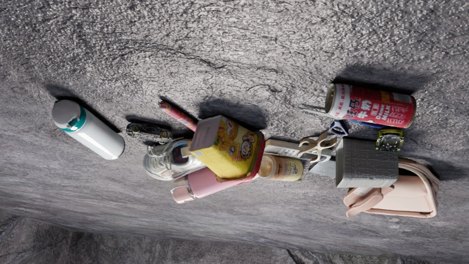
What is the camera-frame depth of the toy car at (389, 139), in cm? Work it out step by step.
Edges: (376, 140), (404, 140)
Actual size across the view ≈ 5.3 cm
Apparent size = 404 − 376 = 28 px
Focal length ≈ 520 px
Distance from the camera = focal length × actual size ÷ apparent size = 520 × 5.3 ÷ 28 = 98.4 cm
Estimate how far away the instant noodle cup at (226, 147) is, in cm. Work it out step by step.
Edges: (193, 134), (259, 164)
Actual size across the view ≈ 14.7 cm
Apparent size = √((259 − 193)² + (164 − 134)²) = 72 px
Distance from the camera = focal length × actual size ÷ apparent size = 520 × 14.7 ÷ 72 = 106.2 cm
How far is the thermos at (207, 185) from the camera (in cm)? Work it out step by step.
Edges: (179, 203), (242, 180)
Actual size across the view ≈ 15.9 cm
Apparent size = √((242 − 179)² + (203 − 180)²) = 67 px
Distance from the camera = focal length × actual size ÷ apparent size = 520 × 15.9 ÷ 67 = 123.4 cm
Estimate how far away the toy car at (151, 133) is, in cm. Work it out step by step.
Edges: (125, 128), (173, 137)
Actual size across the view ≈ 10.6 cm
Apparent size = √((173 − 125)² + (137 − 128)²) = 49 px
Distance from the camera = focal length × actual size ÷ apparent size = 520 × 10.6 ÷ 49 = 112.5 cm
